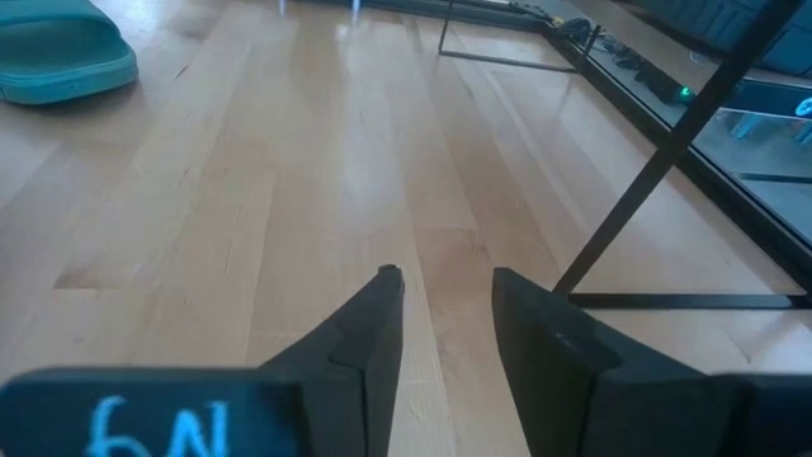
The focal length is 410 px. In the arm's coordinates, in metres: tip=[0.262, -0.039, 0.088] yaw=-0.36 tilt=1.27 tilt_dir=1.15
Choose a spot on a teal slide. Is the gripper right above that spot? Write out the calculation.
Teal slide: at (66, 52)
Going straight down, the gripper lands: below the picture
Offset right in the picture ≈ -0.264 m
Offset up in the picture ≈ 0.247 m
Picture right, in the arm's axes = (cos(yaw), sin(yaw)) = (cos(-0.36), sin(-0.36)) = (0.936, -0.352)
Picture up, in the arm's axes = (-sin(yaw), cos(yaw)) = (0.352, 0.936)
Move = offset right × picture right + offset up × picture up = -0.264 × (0.936, -0.352) + 0.247 × (0.352, 0.936) = (-0.160, 0.324) m
Goal = tip + move = (0.262, -0.039) + (-0.160, 0.324) = (0.102, 0.285) m
Distance to move = √((-0.160)² + 0.324²) = 0.361 m
Lined up (within 0.02 m)? 0.361 ≥ 0.02, so no
